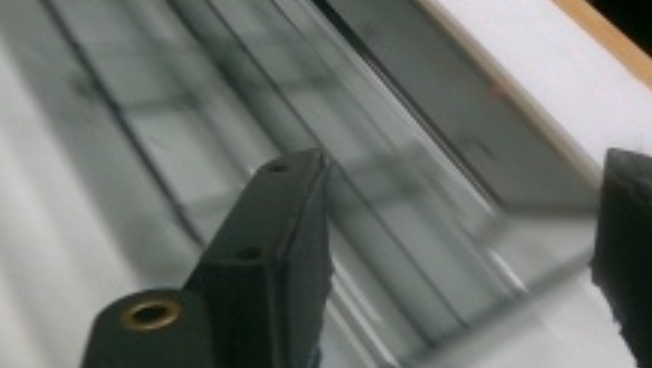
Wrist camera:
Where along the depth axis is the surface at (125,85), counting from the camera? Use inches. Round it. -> 9 inches.
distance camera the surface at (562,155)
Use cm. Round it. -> 20 centimetres.
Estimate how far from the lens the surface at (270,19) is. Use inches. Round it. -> 11 inches.
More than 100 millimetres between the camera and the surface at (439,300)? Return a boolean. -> True
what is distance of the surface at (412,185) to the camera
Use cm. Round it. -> 23 centimetres.
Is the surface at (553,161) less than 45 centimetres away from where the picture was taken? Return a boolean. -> True
